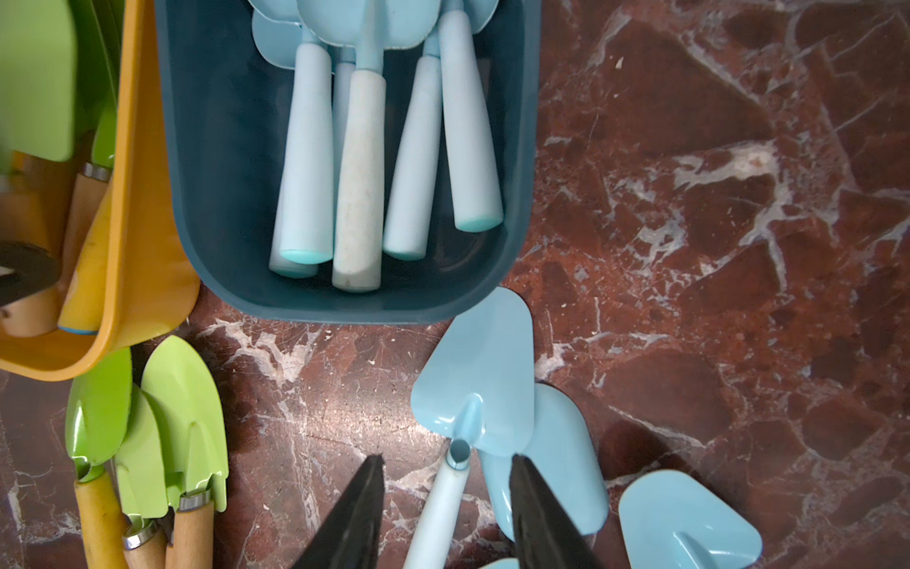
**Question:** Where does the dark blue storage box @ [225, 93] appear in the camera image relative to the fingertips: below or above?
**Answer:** Above.

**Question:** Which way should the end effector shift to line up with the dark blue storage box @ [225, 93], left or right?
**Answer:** Left.

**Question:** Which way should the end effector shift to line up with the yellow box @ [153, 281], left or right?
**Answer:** Left.

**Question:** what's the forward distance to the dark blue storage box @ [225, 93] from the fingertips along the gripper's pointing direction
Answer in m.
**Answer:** 0.132m.

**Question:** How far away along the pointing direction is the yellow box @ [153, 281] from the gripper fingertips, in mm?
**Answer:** 98mm.

